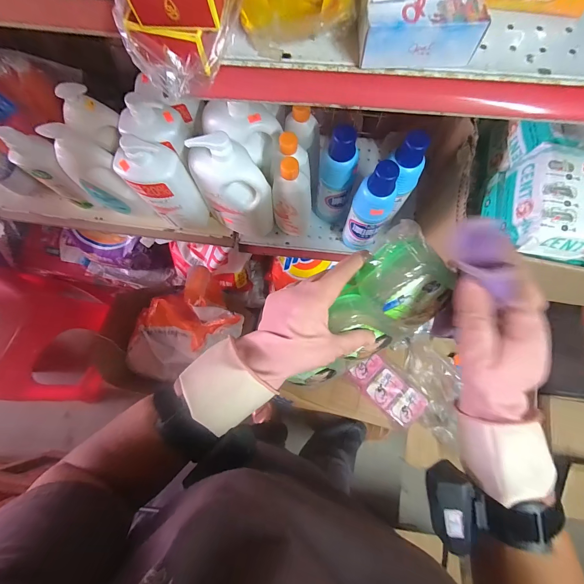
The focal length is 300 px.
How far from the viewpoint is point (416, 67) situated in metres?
0.26

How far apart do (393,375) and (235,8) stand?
32.86 inches

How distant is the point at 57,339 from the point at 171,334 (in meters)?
0.37

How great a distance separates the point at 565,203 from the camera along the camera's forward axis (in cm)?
37.6

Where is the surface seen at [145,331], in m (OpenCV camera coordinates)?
(-0.417, 0.111, 0.860)

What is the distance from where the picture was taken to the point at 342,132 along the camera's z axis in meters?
0.47

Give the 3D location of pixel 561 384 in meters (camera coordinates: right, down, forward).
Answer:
(0.758, 0.260, 0.853)

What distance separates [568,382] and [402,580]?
36.96 inches

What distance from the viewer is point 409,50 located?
9.59 inches

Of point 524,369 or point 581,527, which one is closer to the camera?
point 524,369

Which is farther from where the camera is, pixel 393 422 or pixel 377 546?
pixel 393 422

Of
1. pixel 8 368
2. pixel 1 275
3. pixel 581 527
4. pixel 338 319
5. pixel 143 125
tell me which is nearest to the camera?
pixel 338 319

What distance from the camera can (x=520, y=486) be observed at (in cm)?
23.7

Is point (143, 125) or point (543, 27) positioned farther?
point (143, 125)

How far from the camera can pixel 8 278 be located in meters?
0.92

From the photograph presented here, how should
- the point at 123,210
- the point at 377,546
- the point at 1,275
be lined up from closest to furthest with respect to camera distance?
the point at 377,546 < the point at 123,210 < the point at 1,275

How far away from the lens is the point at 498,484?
0.24 meters

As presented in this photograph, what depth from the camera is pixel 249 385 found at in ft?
0.91

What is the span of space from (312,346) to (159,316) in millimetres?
705

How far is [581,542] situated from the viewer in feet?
3.34

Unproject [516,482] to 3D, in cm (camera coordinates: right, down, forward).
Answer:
(17.6, 14.9, 23.8)

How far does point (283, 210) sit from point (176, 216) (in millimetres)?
224

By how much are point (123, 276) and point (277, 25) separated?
40.10 inches
